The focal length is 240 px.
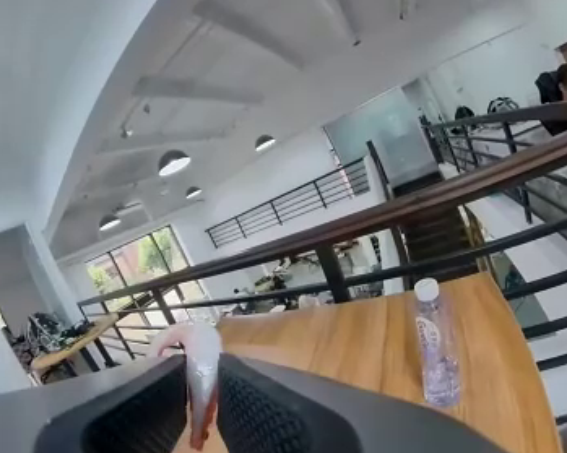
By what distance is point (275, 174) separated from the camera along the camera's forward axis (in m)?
5.556

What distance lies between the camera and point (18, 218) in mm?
1553

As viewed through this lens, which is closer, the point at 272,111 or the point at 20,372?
the point at 20,372

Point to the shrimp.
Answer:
(200, 366)

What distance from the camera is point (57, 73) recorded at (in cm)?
95.1

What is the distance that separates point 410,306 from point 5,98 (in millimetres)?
2911

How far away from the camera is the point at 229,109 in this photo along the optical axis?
13.467 ft

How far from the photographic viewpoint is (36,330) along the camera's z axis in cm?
112.6

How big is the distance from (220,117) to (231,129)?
0.693 meters

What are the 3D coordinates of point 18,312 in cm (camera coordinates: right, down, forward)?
(-429.5, 140.5, 240.7)

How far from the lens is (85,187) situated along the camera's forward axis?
3.418 meters

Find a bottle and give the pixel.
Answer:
[432,341]

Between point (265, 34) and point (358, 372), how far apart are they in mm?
3589

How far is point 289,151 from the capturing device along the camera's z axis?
17.496 ft

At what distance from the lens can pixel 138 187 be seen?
4449 mm

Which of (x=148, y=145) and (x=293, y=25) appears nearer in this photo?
(x=293, y=25)

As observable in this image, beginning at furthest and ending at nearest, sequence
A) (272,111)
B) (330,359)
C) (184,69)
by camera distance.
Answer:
(272,111) → (184,69) → (330,359)

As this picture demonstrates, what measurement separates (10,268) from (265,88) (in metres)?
5.525

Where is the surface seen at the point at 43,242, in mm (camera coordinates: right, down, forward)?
(-2392, 118, 1725)
